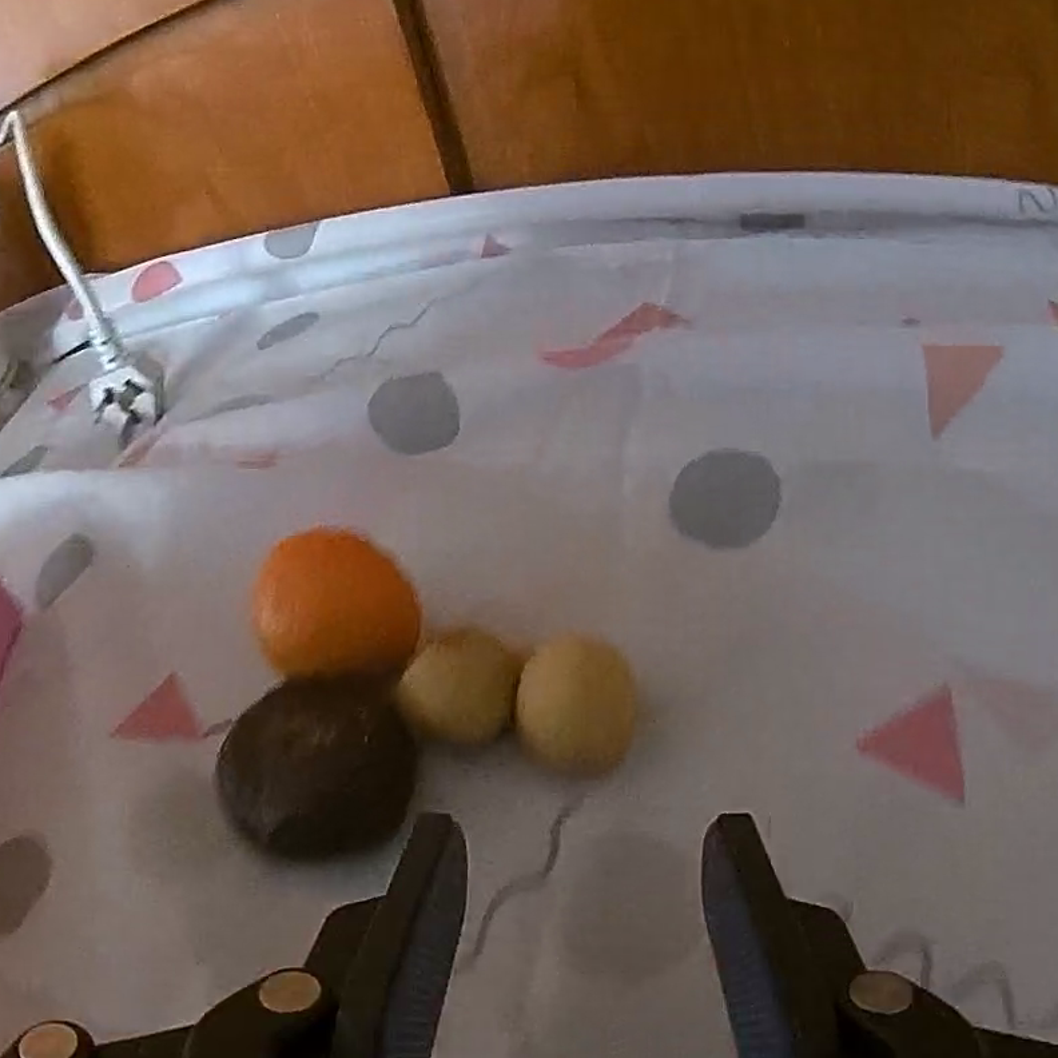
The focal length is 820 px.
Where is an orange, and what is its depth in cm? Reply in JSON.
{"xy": [335, 603], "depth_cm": 17.1}
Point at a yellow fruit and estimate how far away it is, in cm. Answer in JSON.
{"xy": [573, 687], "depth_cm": 16.1}
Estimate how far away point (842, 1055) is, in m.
0.07
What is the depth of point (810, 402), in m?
0.22
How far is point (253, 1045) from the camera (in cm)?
6.3
